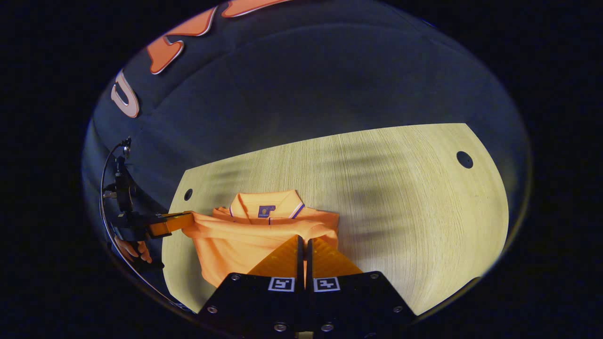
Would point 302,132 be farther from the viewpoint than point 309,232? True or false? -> true
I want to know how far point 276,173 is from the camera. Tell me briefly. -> About 14 inches.
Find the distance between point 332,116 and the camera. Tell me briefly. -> Around 12 inches.
